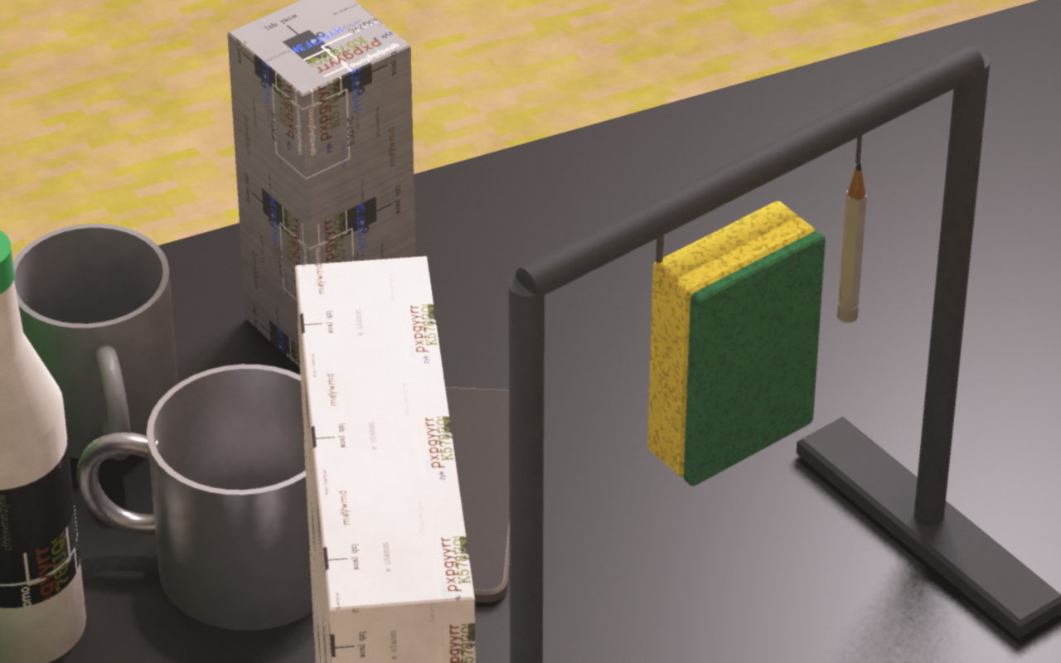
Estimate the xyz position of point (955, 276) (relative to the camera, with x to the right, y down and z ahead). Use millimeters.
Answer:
(192, -25, 1742)

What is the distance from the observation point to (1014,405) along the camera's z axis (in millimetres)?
1928

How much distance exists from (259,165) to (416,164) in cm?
152.3

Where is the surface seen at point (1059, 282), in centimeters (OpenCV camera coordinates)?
(27.5, -2.6, 200.0)

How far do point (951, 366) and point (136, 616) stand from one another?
40.1 centimetres

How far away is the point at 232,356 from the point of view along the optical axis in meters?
1.955

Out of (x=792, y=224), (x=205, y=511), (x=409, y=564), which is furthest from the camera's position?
(x=205, y=511)

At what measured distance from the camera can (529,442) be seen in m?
1.606

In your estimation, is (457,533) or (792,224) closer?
(457,533)

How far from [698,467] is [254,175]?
349 mm

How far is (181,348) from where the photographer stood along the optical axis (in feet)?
6.430

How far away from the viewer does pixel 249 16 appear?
140.62 inches

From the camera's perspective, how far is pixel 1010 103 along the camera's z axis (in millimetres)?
2113

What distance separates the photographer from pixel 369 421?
4.925ft

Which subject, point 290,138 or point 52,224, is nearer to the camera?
point 290,138

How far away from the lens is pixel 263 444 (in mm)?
1848

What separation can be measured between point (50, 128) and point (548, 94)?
44.9 centimetres
